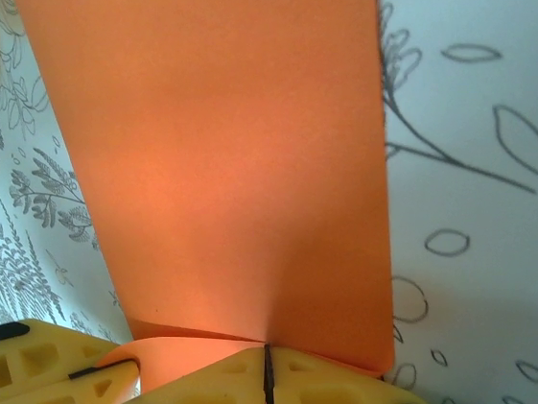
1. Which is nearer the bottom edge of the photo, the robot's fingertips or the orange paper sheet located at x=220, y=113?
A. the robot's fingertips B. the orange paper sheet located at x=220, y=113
A. the robot's fingertips
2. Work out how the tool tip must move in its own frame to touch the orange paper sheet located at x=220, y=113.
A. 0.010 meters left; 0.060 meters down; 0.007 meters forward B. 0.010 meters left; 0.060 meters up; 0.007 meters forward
B. 0.010 meters left; 0.060 meters up; 0.007 meters forward
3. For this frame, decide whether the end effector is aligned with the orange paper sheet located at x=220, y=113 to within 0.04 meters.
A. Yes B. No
B. No
